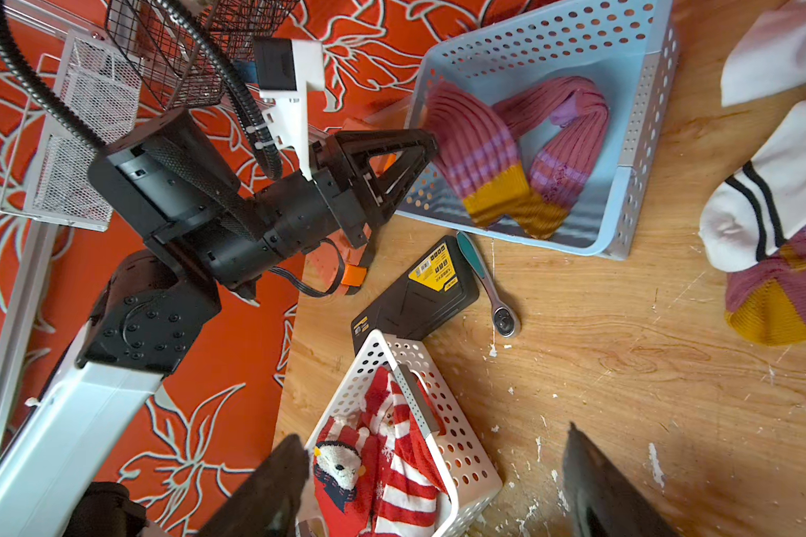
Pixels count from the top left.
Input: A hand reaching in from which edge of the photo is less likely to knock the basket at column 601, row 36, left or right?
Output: Left.
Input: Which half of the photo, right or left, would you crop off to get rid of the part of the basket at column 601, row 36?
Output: Right.
